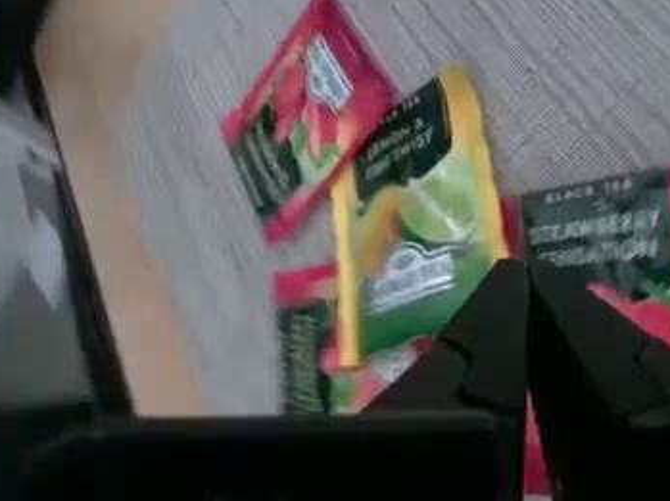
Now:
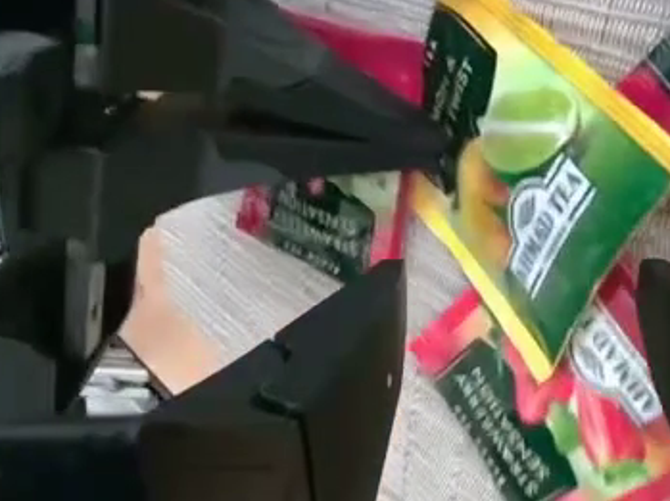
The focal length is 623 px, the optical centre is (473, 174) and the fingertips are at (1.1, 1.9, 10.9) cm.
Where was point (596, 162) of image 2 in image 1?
[465, 267]
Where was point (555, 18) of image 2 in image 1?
[492, 135]
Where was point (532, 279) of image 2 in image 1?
[380, 302]
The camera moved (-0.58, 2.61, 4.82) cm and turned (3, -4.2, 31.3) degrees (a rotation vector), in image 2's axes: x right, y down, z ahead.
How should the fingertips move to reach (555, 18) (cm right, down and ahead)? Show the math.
In image 1: (492, 135)
Lens distortion: small
With the camera's turn undone = (492, 135) rotated by (-3, 4.2, -31.3) degrees = (521, 150)
Parallax in y = 150 − 18 = 132 px
Pixels from centre = 150 − 174 = -24 px
Depth = (focal length × move down − pixels from centre × move ahead) / parallax = (623 × 2.61 − (-24) × 4.82) / 132 = (1626.03 − (-115.68)) / 132 = 1741.71 / 132 = 13.2 cm
Right of the camera = (x − centre x) × depth / focal length = (555 − 473) × 13.2 / 623 = 1.7 cm
Down from the camera = (y − centre y) × depth / focal length = (18 − 174) × 13.2 / 623 = -3.3 cm
Offset = (right, down, depth) − fingertips = (1.7, -3.3, 13.2) − (1.1, 1.9, 10.9) = (0.6, -5.2, 2.3) cm
Between the fingers? no
